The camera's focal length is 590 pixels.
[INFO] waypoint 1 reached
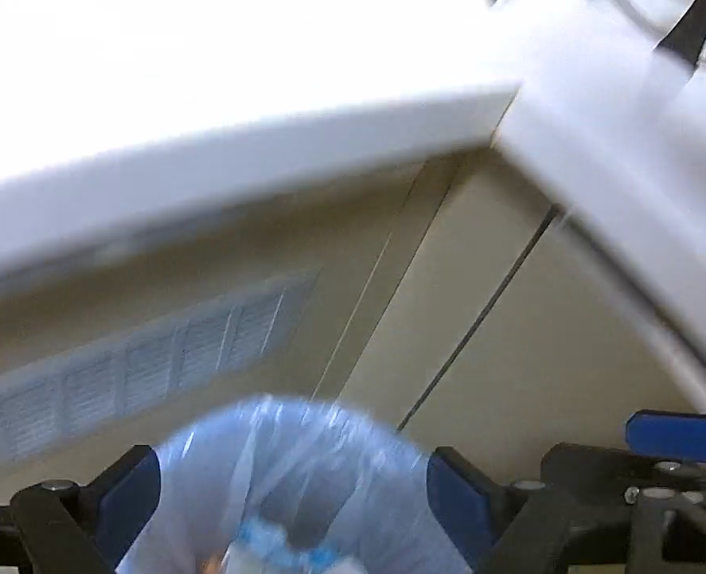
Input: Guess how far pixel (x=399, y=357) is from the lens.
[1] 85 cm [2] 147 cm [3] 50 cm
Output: 3
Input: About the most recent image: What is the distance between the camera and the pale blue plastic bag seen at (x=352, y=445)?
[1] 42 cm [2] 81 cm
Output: 1
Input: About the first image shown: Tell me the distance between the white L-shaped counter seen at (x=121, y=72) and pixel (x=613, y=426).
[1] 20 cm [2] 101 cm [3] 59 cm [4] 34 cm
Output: 4
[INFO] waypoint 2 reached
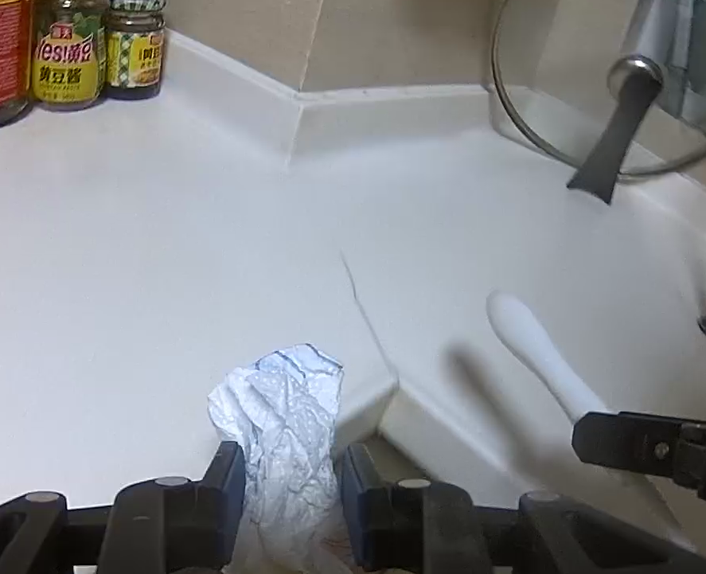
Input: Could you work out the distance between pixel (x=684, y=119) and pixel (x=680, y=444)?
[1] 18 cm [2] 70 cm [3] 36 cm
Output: 2
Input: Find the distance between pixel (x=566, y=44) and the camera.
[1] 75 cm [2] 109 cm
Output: 1
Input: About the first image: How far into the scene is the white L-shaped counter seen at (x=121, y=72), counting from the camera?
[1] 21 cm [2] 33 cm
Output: 1
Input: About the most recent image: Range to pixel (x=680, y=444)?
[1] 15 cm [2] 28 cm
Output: 1
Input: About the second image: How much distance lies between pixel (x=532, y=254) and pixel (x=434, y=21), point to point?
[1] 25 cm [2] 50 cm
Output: 1
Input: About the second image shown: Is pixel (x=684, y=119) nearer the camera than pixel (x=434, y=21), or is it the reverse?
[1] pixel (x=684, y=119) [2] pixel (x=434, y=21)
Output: 2
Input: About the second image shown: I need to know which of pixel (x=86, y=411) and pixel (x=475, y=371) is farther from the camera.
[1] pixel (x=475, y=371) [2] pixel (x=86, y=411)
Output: 1
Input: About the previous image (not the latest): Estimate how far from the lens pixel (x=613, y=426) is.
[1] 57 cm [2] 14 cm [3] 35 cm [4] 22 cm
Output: 3
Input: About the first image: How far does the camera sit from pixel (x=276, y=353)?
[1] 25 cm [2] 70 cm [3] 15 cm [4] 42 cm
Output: 4
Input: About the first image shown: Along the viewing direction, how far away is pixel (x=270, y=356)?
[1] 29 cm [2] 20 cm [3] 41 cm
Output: 3
